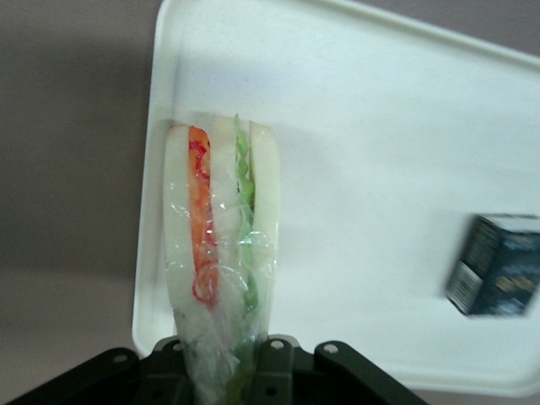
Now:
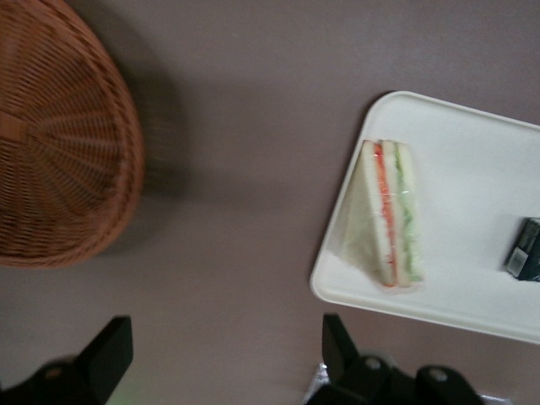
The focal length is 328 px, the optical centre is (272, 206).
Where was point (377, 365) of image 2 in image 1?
on the gripper
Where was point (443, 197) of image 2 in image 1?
[339, 188]
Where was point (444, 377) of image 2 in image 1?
on the gripper
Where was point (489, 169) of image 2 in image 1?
[410, 136]
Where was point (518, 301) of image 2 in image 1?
[468, 339]
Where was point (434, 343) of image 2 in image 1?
hidden
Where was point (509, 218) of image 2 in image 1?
[448, 217]
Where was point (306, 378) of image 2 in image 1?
out of view
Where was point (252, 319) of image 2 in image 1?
hidden
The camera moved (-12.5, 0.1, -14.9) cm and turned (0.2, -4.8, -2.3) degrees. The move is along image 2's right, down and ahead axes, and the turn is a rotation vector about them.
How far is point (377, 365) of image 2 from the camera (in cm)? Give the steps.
In image 1: it moves with the camera, so can't triangulate
Depth ~ 10.3 cm
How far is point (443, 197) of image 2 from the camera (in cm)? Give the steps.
In image 1: (339, 188)
Lens distortion: small
With the camera's turn undone = (339, 188) rotated by (-0.2, 4.8, 2.3) degrees = (369, 192)
Shift in x = 369 - 443 = -74 px
Pixels from centre = 369 - 272 = 97 px
Depth = (focal length * move right - pixels from centre * move ahead) / shift = (328 * (-12.5) - 97 * (-14.9)) / (-74) = (-4100 - (-1445.3)) / (-74) = -2654.7 / (-74) = 35.9 cm
